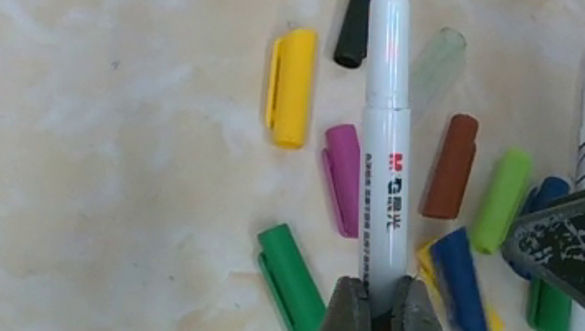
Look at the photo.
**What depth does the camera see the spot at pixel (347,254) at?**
252 millimeters.

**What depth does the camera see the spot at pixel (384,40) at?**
139 millimeters.

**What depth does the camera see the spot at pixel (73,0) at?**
248 millimeters.

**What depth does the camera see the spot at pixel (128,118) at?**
244 millimeters.

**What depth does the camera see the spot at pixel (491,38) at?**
286 millimeters.

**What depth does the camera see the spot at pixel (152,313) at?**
233 millimeters.

